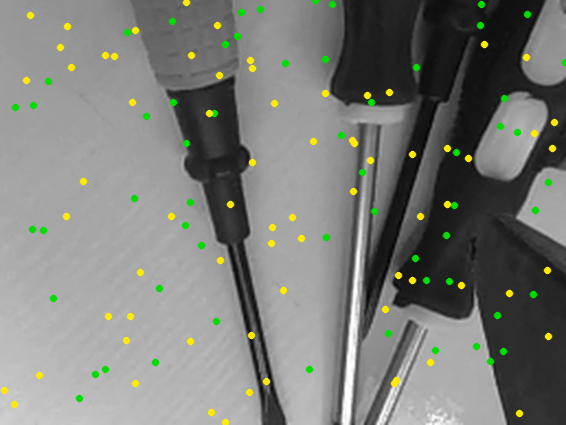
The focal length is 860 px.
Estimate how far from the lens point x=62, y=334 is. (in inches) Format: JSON {"answer_in": 8}
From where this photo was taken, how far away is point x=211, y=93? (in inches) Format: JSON {"answer_in": 8}
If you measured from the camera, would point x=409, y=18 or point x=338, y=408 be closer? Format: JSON {"answer": "point x=409, y=18"}
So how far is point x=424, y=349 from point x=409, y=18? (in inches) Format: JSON {"answer_in": 4}
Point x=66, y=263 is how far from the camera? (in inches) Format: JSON {"answer_in": 8}
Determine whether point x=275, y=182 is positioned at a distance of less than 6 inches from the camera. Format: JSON {"answer": false}
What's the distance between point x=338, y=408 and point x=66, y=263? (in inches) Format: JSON {"answer_in": 3}
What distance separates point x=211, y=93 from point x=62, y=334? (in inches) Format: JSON {"answer_in": 3}
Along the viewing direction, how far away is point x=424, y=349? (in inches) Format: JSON {"answer_in": 10}
